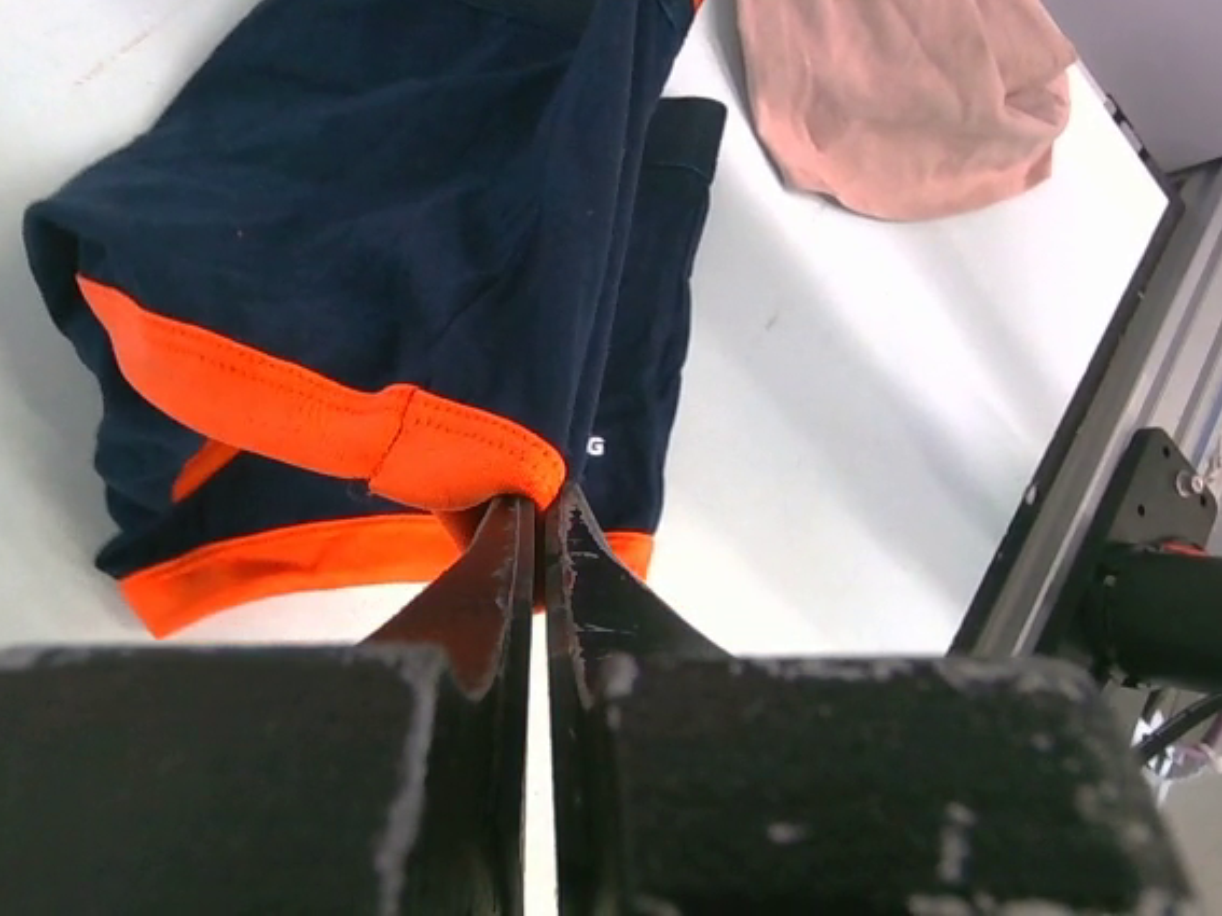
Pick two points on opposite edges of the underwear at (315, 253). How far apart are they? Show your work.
Real size ≈ 23.1 cm
Edge pixels: (39, 288), (708, 204)
Size in pixels = √((708 − 39)² + (288 − 204)²) = 674 px
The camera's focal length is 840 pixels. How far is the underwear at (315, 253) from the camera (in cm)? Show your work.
Distance from the camera = focal length × real size / size in pixels = 840 × 23.1 / 674 = 28.8 cm
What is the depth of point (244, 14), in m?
0.273
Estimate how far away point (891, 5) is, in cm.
33.2
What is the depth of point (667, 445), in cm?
31.2
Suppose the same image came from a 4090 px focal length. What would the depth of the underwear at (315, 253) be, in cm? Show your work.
Distance from the camera = focal length × real size / size in pixels = 4090 × 23.1 / 674 = 140.2 cm
